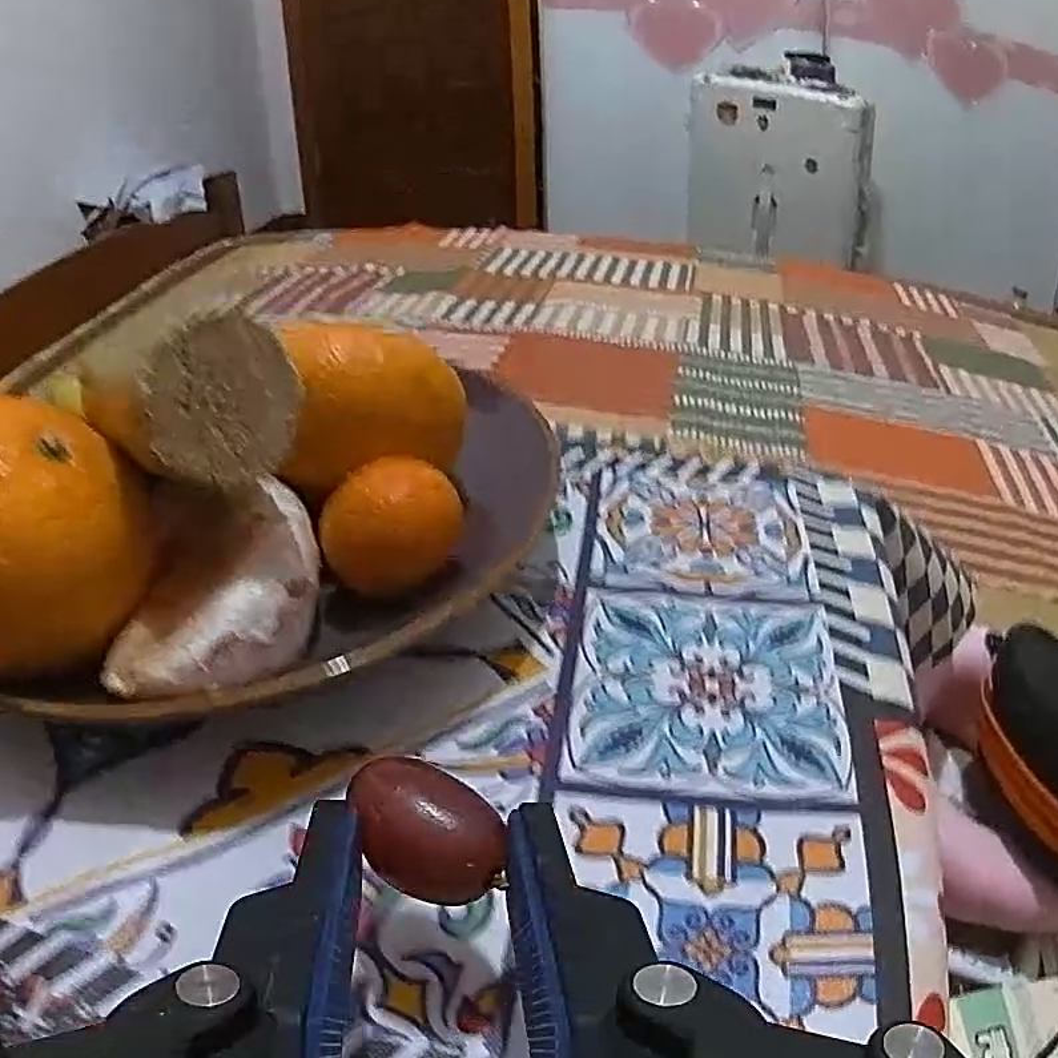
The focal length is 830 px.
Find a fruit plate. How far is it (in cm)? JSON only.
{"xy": [510, 447], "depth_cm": 23.1}
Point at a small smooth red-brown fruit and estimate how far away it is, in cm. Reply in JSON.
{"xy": [429, 832], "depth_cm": 11.8}
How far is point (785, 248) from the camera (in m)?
1.439
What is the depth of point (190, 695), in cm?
15.6
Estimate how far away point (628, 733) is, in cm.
17.7
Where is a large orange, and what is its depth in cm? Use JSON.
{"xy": [15, 526], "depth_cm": 14.8}
